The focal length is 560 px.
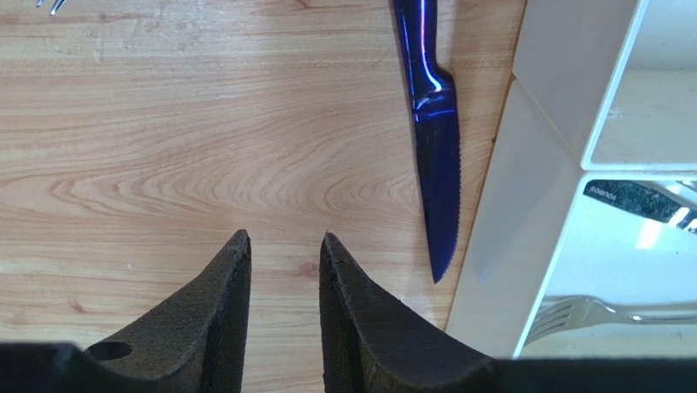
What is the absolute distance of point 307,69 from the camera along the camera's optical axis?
22.6 cm

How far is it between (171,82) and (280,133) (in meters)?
0.051

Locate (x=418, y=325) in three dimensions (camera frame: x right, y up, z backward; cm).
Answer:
(1.1, -2.0, -9.0)

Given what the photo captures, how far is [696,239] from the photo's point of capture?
0.299 metres

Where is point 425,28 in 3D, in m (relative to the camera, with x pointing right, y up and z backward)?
(0.029, 0.064, -0.214)

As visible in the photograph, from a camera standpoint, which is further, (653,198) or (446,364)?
(653,198)

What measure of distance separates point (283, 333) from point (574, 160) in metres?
0.201

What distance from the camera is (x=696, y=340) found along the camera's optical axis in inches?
13.39

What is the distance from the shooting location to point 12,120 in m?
0.225

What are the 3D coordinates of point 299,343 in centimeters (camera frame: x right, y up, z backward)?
(-3.0, -8.5, -32.9)

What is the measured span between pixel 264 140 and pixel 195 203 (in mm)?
49

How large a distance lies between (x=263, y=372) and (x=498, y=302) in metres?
0.168

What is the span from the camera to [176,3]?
0.670ft

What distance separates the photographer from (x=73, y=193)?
25.2cm

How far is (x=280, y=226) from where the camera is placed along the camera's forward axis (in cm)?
27.5

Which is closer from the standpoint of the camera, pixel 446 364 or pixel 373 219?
pixel 446 364

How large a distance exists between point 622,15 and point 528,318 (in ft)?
0.349

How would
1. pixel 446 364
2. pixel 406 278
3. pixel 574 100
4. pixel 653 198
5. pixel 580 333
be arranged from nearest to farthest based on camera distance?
pixel 446 364, pixel 574 100, pixel 653 198, pixel 406 278, pixel 580 333

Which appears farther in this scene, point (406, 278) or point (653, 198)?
point (406, 278)

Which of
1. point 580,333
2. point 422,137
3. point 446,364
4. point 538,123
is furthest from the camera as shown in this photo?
point 580,333

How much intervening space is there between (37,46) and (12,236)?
106 millimetres

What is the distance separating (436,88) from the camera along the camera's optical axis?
0.232m

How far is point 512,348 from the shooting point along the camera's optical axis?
220 millimetres
